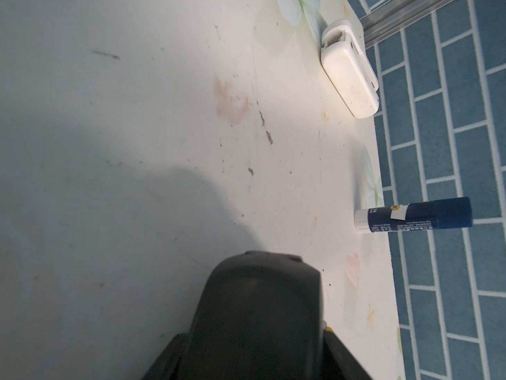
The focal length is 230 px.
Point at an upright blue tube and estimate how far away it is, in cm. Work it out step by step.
Location: (417, 217)
Edges: (412, 203), (414, 230)
Span in pixels = sqrt((414 - 412)^2 + (230 - 203)^2) = 27 px
Physical span ≈ 2.5 cm
Depth = focal length * physical span / span in pixels = 230 * 2.5 / 27 = 21.3 cm
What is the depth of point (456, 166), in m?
0.351
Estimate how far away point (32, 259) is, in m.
0.068
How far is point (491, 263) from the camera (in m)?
0.324
